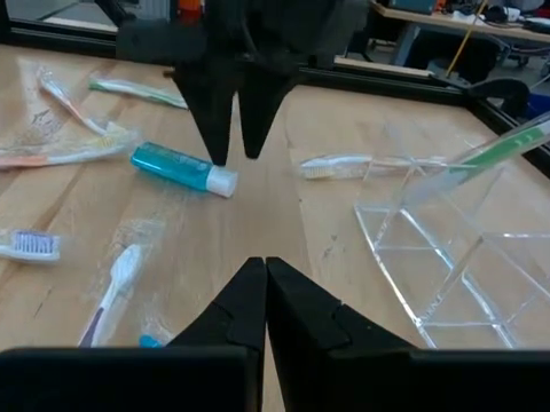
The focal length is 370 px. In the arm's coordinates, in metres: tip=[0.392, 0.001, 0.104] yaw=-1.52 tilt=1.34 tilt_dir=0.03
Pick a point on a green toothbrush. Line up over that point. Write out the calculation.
Green toothbrush: pixel (523, 135)
Going straight down, the gripper lands: below the image
Error right in the image ≈ 0.169 m
Error up in the image ≈ 0.131 m
Image right, in the arm's axes = (cos(yaw), sin(yaw)) = (cos(-1.52), sin(-1.52)) = (0.051, -0.999)
Image up, in the arm's axes = (-sin(yaw), cos(yaw)) = (0.999, 0.051)
Move = error right × image right + error up × image up = 0.169 × (0.051, -0.999) + 0.131 × (0.999, 0.051) = (0.139, -0.162) m
Target = tip + move = (0.392, 0.001) + (0.139, -0.162) = (0.531, -0.161) m
Distance to move = √(0.139² + (-0.162)²) = 0.213 m
Lined up before the move (within 0.02 m)? 0.213 ≥ 0.02, so no
